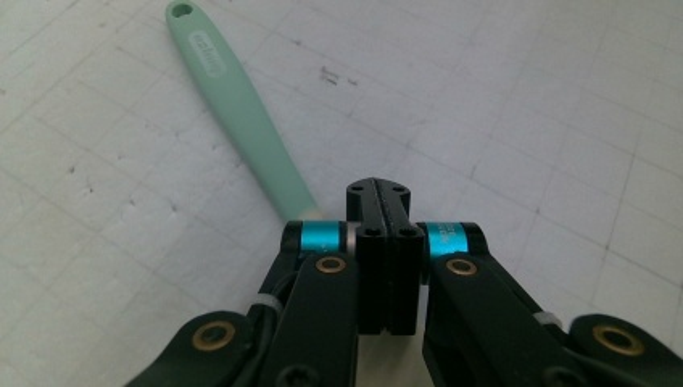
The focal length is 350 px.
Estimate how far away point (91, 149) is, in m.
0.121
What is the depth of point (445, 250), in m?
0.079
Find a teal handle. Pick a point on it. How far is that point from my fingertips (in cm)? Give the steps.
Where the fingertips would meet: at (371, 216), depth ≈ 11.4 cm
Teal handle: at (221, 79), depth ≈ 13.0 cm
Ahead = object depth − fingertip depth = 13.0 − 11.4 = 1.6 cm
Right of the fingertips ≈ -5.4 cm
Down from the fingertips ≈ -5.0 cm
Total distance = √(ahead² + right² + down²) = √(1.6² + (-5.4)² + (-5.0)²) = 7.5 cm
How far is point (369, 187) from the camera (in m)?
0.096
